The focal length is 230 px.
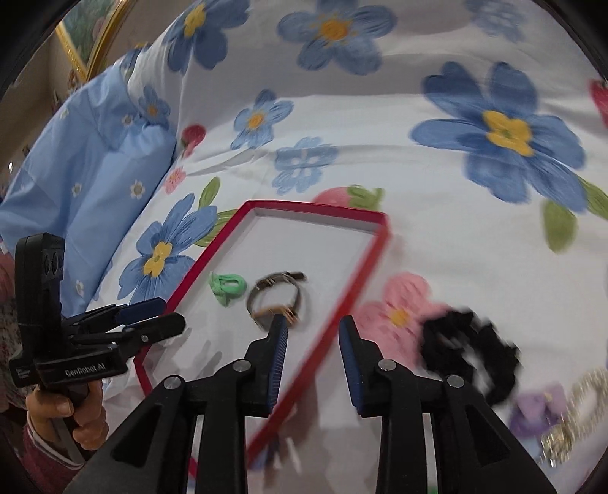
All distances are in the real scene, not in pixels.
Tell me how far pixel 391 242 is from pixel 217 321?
0.201 metres

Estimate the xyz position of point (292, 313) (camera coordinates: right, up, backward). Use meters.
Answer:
(-0.013, -0.044, -0.195)

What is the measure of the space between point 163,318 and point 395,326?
17.8 cm

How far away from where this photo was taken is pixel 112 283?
40.3cm

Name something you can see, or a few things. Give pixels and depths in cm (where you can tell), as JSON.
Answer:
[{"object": "blue pillow", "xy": [95, 178]}, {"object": "sparkly chain", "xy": [570, 422]}, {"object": "black scrunchie", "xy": [469, 355], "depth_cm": 12.2}]

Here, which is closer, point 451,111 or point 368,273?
point 368,273

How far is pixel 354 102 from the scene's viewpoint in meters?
0.304

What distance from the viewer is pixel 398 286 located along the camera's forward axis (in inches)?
7.19

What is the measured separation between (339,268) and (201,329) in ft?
0.567

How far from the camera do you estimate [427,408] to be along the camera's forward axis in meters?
0.060

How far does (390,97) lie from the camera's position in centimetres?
27.9

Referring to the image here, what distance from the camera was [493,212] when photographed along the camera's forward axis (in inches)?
6.60

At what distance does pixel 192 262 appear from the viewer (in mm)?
314

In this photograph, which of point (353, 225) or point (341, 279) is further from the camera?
point (353, 225)

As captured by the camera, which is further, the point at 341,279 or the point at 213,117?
the point at 213,117

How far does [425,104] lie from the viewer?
0.255 metres

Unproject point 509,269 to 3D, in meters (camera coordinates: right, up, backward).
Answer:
(0.165, -0.007, -0.140)

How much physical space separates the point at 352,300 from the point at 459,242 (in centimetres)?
10.9
